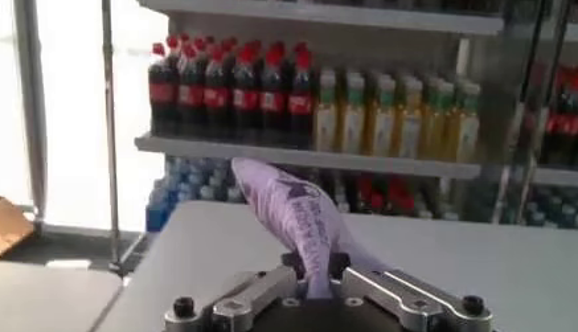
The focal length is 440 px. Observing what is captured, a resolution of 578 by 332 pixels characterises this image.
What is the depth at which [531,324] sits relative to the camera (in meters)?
0.410

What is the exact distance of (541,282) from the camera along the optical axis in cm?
47.9

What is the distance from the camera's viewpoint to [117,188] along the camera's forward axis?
1.067 metres

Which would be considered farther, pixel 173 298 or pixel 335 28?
pixel 335 28

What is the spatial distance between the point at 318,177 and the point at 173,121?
46.6 cm

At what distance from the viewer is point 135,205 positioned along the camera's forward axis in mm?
1694

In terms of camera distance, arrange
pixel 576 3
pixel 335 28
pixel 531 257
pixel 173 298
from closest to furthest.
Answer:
pixel 173 298
pixel 531 257
pixel 576 3
pixel 335 28

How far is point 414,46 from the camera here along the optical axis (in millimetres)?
1359

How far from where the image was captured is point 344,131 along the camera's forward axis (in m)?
1.105

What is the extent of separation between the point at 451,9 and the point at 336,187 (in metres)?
0.562

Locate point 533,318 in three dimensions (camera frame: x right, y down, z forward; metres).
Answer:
(0.234, 0.145, 0.419)

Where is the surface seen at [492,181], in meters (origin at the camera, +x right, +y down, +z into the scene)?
(0.497, 0.038, 1.065)

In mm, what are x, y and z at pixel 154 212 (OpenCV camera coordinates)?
(-359, 122, 1163)

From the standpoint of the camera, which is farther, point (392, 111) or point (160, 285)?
point (392, 111)

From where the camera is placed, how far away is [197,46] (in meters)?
1.196

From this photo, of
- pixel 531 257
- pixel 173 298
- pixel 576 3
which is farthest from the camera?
pixel 576 3

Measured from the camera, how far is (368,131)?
1.117 m

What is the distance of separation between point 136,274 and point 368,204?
81.3cm

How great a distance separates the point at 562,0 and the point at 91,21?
152.6 centimetres

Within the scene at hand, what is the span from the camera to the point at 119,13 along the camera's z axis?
147.9 centimetres

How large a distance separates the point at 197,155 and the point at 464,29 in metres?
0.714

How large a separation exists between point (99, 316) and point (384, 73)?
3.209ft

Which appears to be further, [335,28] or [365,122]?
[335,28]
